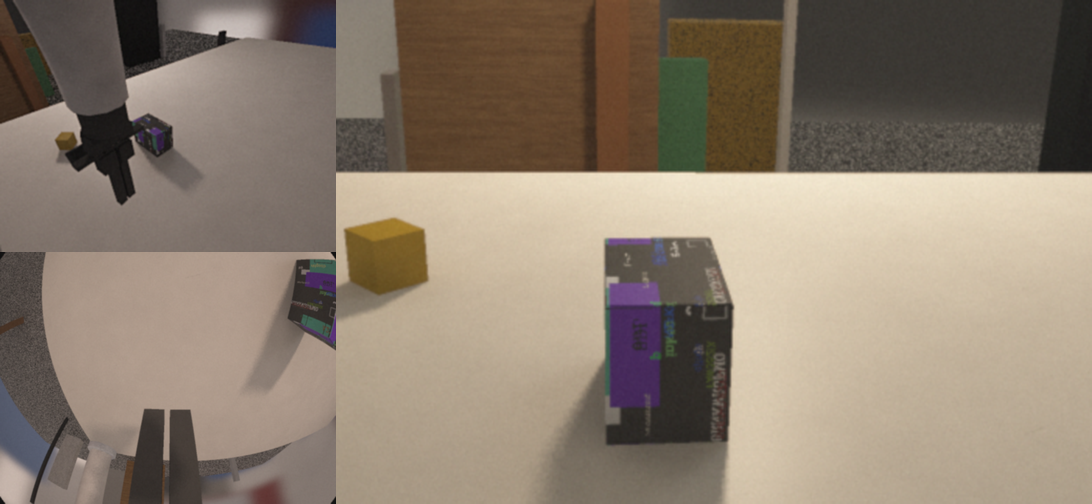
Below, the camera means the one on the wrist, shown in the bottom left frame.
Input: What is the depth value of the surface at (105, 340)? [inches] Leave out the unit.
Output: 5.2
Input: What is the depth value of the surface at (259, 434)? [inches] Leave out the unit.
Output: 10.2
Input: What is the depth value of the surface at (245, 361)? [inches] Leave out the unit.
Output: 5.6
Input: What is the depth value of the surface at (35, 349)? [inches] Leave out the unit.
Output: 34.6
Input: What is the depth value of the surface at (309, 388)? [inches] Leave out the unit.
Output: 6.6
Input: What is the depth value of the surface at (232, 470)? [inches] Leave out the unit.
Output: 56.8
